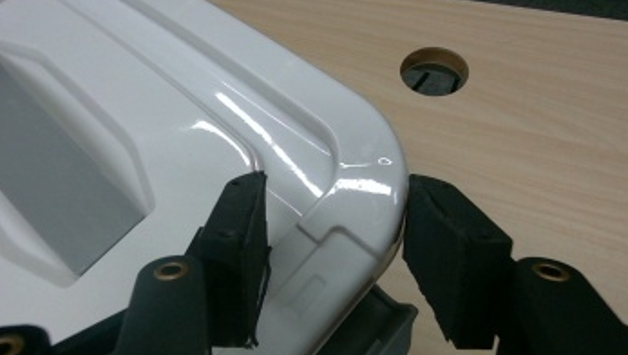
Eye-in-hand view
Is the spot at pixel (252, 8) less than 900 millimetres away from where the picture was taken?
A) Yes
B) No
A)
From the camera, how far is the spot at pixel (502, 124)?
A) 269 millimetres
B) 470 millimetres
A)
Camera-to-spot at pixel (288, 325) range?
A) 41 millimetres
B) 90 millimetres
B)
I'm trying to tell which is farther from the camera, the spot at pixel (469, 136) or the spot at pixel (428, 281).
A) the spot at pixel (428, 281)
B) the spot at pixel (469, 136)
B)
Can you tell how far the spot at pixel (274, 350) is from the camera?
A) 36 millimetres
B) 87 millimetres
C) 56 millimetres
B)
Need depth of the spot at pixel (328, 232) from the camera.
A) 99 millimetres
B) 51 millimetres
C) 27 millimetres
A)
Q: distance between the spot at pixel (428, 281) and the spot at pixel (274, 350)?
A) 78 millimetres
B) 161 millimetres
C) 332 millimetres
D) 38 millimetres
D)
